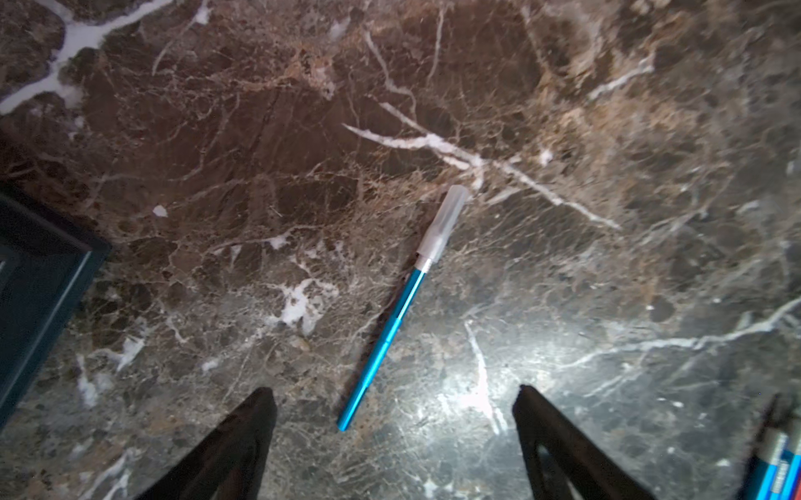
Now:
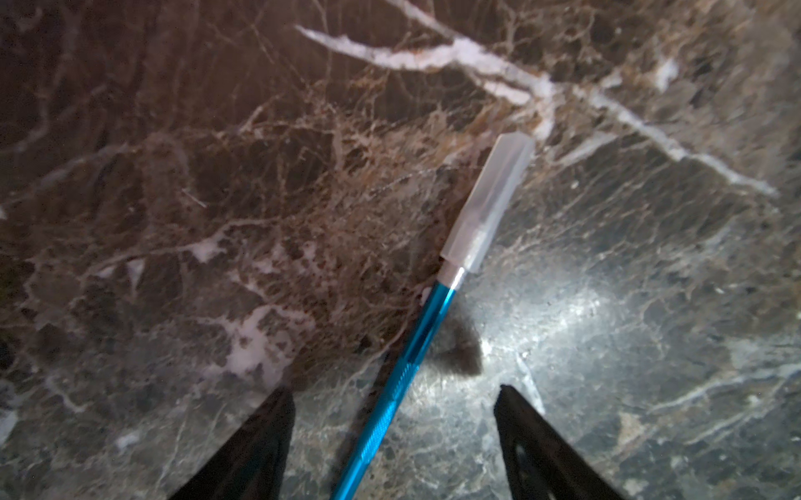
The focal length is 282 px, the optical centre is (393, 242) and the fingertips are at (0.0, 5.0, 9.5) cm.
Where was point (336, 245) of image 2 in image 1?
[355, 243]
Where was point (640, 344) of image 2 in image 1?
[545, 320]
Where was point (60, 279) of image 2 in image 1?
[190, 254]
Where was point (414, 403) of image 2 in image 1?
[398, 352]
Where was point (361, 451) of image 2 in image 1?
[362, 384]
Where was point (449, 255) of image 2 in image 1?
[421, 251]
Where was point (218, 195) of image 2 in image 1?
[290, 210]
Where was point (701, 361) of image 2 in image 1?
[587, 335]
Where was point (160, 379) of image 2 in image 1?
[238, 323]
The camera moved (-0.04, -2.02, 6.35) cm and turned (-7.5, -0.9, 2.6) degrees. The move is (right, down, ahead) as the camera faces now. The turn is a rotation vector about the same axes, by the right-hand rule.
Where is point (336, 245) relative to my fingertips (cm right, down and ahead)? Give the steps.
Same point in image 1: (355, 243)
Lens distortion: small
With the camera's turn undone = (355, 243) rotated by (7.5, 0.9, -2.6) degrees = (358, 208)
Shift in y = 208 − 245 = -37 px
Pixels from centre = 208 − 242 = -34 px
Depth = (focal length × move down − pixels from centre × move ahead) ÷ shift = (282 × (-2.02) − (-34) × 6.35) ÷ (-37) = (-569.64 − (-215.9)) ÷ (-37) = -353.74 ÷ (-37) = 9.6 cm
Right of the camera = (x − centre x) × depth ÷ focal length = (336 − 393) × 9.6 ÷ 282 = -1.9 cm
Down from the camera = (y − centre y) × depth ÷ focal length = (245 − 242) × 9.6 ÷ 282 = 0.1 cm
From the fingertips = (right, down, depth) − fingertips = (-1.9, 0.1, 9.6) − (0.0, 5.0, 9.5) = (-1.9, -4.9, 0.1) cm
Between the fingers? no
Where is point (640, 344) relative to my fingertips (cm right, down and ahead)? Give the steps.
Same point in image 1: (545, 320)
Lens distortion: small
With the camera's turn undone = (545, 320) rotated by (7.5, 0.9, -2.6) degrees = (549, 275)
Shift in x = 549 − 640 = -91 px
Pixels from centre = 549 − 393 = 156 px
Depth = (focal length × move right − pixels from centre × move ahead) ÷ shift = (282 × (-0.04) − 156 × 6.35) ÷ (-91) = (-11.28 − 990.6) ÷ (-91) = -1001.88 ÷ (-91) = 11.0 cm
Right of the camera ≈ 9.7 cm
Down from the camera ≈ 3.8 cm
From the fingertips = (right, down, depth) − fingertips = (9.7, 3.8, 11.0) − (0.0, 5.0, 9.5) = (9.7, -1.2, 1.5) cm
Between the fingers? no
